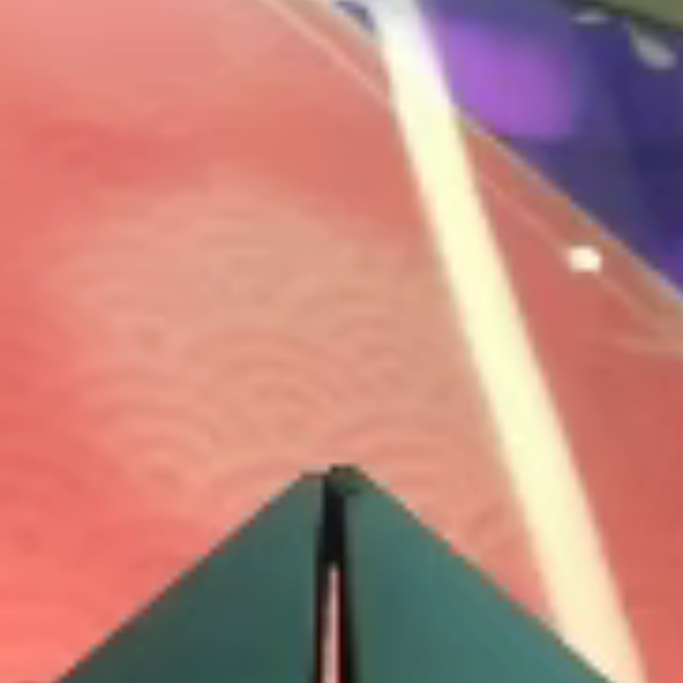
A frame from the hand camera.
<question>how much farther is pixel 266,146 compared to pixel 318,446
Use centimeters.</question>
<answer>11.8</answer>
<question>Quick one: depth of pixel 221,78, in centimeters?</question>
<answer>86.4</answer>
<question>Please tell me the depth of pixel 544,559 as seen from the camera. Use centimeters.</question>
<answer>74.6</answer>
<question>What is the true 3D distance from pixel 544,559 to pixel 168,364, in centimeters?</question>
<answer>17.3</answer>
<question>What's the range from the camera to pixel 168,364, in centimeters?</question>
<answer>71.9</answer>
